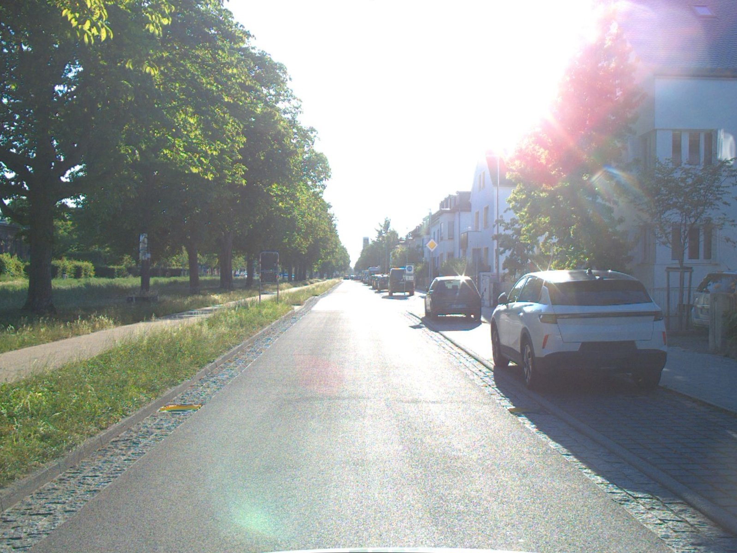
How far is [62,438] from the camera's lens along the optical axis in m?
6.61

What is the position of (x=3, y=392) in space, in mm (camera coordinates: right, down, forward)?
(-4019, 1214, 8201)

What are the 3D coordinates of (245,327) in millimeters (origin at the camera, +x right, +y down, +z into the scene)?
(-2977, 1184, 18032)

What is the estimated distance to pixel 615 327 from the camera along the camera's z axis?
9936 millimetres

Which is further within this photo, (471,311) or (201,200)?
(201,200)

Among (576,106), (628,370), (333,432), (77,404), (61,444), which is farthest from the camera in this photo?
(576,106)

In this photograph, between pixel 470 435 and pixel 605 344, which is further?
pixel 605 344

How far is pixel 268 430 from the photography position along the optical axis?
24.8 feet

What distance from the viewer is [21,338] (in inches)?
551

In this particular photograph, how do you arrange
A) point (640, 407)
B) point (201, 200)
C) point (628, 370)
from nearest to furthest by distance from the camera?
point (640, 407), point (628, 370), point (201, 200)

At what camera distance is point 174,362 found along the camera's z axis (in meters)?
11.3

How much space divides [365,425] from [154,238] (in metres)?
29.8

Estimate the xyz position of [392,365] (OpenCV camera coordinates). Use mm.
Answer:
(419, 1487, 13104)

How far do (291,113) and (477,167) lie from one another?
18369 millimetres

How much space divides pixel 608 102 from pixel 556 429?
19.4 m

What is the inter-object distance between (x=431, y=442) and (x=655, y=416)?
3076mm

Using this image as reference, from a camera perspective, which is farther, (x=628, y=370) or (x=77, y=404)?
(x=628, y=370)

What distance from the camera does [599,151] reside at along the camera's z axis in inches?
946

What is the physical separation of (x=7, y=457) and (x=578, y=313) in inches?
272

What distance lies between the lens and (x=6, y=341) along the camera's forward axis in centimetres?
1320

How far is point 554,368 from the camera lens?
10.1m

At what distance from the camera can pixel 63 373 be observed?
395 inches

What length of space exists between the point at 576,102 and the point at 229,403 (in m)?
16.2
